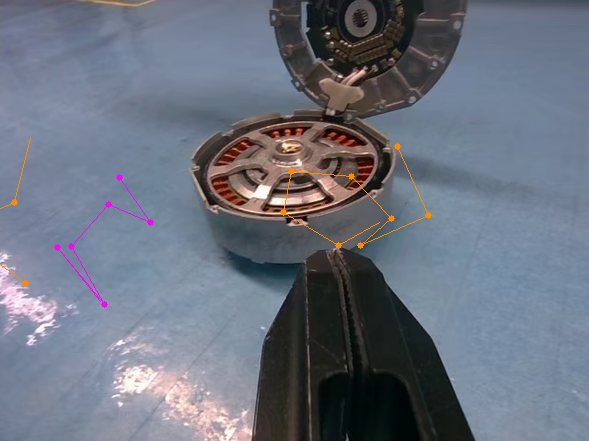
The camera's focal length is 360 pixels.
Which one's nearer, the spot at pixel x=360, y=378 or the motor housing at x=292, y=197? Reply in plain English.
The spot at pixel x=360, y=378 is the nearer one.
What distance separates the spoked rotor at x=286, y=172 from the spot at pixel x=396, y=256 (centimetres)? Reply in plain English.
approx 6.4 cm
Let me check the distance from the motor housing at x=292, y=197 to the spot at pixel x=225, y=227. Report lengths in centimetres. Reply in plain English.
Somewhere around 3.1 cm.
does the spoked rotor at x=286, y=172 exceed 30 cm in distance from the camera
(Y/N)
N
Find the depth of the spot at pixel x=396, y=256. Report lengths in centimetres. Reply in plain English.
Around 16.9 cm.
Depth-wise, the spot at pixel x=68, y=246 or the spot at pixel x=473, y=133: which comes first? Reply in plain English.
Pretty sure it's the spot at pixel x=68, y=246.
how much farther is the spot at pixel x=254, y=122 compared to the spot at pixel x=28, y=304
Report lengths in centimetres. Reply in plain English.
That's about 3.7 cm.
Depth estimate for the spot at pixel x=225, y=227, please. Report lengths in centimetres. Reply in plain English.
The camera is 15.4 cm from the spot at pixel x=225, y=227.
